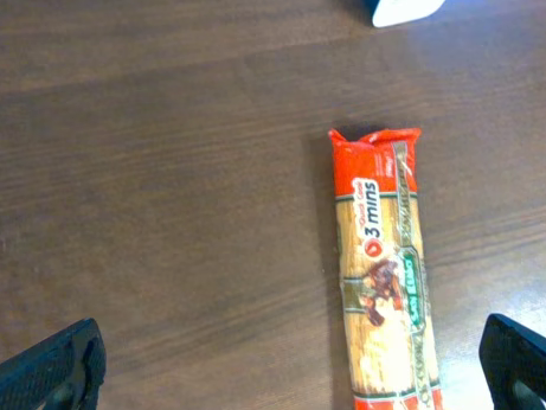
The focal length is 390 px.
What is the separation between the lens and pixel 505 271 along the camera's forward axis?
40.6cm

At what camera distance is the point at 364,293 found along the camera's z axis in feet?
1.146

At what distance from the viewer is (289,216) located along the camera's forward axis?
0.383 meters

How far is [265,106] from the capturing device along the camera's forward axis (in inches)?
15.58

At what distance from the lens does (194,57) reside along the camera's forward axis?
39.3 cm

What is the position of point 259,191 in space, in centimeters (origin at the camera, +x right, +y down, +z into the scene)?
(-1.2, -1.4, 38.2)

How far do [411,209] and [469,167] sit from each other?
114 mm

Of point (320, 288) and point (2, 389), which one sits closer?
point (2, 389)

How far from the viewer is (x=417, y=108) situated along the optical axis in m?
0.419

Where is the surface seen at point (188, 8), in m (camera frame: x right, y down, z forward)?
(-0.086, -0.202, 0.399)

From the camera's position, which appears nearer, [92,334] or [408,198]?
[92,334]

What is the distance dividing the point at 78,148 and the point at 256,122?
0.552 ft

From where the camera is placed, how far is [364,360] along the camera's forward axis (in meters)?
0.347

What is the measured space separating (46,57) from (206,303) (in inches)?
10.94

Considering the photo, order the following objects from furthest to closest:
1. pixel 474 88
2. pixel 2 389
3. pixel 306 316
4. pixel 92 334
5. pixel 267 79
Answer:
1. pixel 474 88
2. pixel 267 79
3. pixel 306 316
4. pixel 92 334
5. pixel 2 389

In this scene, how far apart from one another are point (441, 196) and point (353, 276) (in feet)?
0.468

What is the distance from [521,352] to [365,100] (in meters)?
0.368

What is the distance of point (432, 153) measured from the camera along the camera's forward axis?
0.414 m

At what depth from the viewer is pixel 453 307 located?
1.286ft

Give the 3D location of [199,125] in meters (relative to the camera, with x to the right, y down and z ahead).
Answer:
(-0.072, -0.079, 0.384)

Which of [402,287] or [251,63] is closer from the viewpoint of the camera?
[402,287]

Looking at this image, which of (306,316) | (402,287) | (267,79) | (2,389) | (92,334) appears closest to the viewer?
(2,389)

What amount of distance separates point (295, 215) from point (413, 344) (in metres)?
0.163
